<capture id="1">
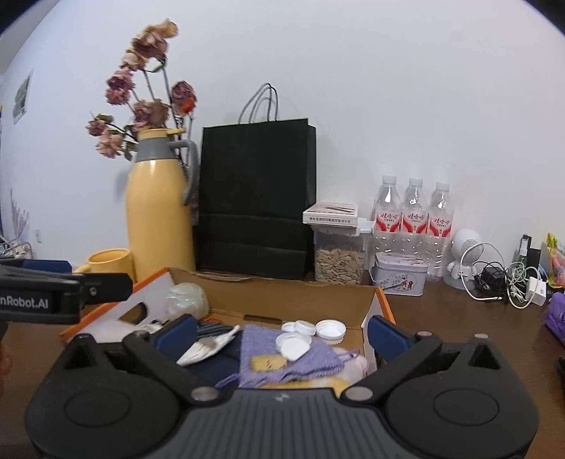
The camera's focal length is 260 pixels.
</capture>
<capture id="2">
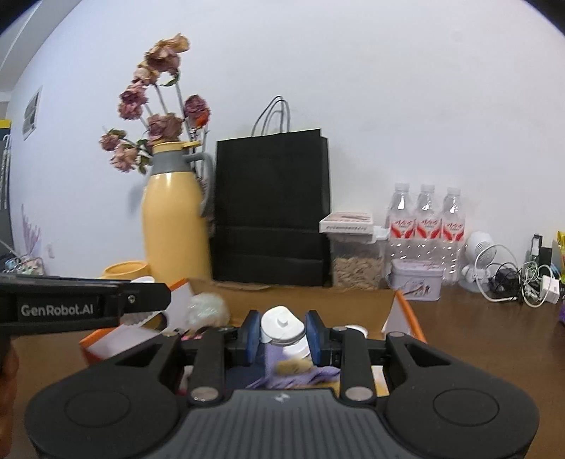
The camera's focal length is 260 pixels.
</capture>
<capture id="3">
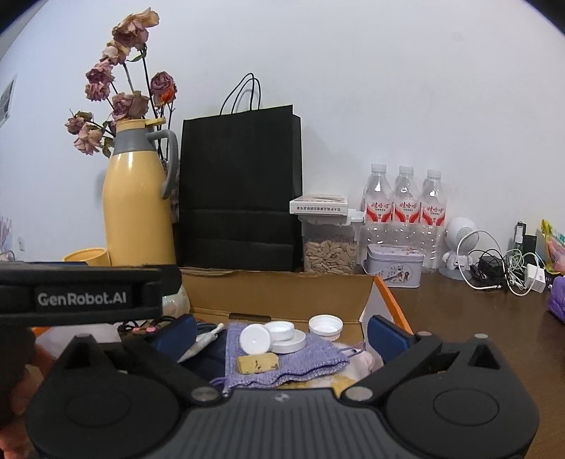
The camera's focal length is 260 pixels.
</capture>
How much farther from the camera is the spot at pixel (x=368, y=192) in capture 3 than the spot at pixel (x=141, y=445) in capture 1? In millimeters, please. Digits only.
479

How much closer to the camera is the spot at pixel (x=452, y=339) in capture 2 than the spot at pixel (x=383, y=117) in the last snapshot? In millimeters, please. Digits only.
173

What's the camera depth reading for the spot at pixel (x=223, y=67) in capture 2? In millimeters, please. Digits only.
594

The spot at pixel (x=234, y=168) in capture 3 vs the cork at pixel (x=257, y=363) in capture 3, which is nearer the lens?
cork at pixel (x=257, y=363) in capture 3

